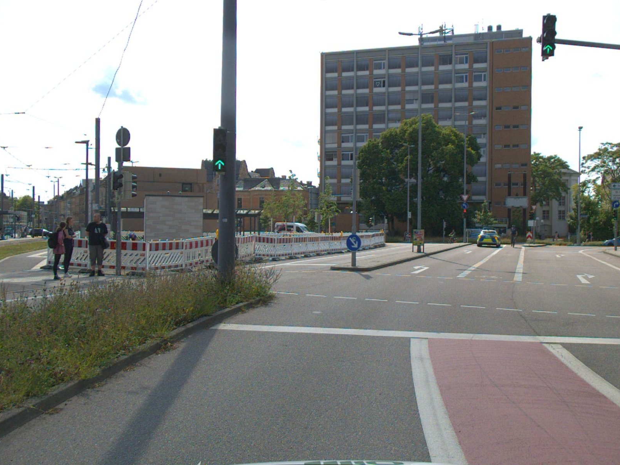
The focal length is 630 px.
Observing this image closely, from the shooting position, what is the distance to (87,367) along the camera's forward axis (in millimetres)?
5873

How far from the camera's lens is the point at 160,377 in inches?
247

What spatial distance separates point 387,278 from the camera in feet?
62.7

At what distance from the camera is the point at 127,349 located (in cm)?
662

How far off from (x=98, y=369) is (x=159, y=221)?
25.0m

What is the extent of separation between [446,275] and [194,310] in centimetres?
1325

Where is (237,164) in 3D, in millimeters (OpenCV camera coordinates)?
(-1464, -1322, 12666)

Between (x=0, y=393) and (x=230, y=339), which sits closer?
(x=0, y=393)

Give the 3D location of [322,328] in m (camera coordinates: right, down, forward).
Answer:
(0.18, 1.39, 9.50)

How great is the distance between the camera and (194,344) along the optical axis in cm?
789

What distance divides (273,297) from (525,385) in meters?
7.11

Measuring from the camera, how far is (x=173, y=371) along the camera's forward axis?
21.7ft

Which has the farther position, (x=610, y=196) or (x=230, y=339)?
(x=610, y=196)

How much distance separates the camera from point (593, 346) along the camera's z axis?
8626 mm

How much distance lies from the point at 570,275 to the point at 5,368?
20.2 meters

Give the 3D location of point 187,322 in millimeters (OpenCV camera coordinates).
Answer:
(-1692, 1187, 8702)

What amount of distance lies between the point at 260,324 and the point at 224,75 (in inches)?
207

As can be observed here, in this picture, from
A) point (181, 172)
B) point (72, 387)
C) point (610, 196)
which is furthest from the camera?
point (181, 172)

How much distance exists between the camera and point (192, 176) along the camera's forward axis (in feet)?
222

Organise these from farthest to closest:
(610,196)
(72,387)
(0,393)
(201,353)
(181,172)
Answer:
(181,172) > (610,196) > (201,353) > (72,387) > (0,393)

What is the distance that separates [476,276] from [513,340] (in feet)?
40.3

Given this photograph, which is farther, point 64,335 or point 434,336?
point 434,336

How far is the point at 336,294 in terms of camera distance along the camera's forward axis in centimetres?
1418
